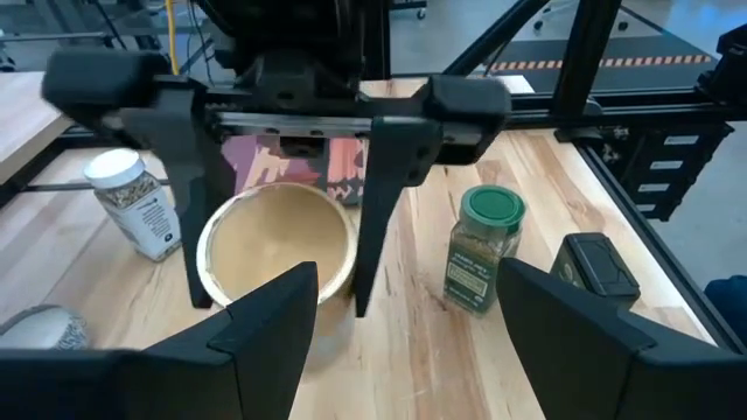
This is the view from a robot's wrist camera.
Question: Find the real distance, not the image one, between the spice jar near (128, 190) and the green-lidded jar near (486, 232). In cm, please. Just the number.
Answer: 30.1

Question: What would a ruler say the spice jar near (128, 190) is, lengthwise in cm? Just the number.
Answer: 11.0

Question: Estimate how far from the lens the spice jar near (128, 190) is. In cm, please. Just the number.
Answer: 32.7

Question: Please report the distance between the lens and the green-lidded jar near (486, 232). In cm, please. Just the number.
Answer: 26.0

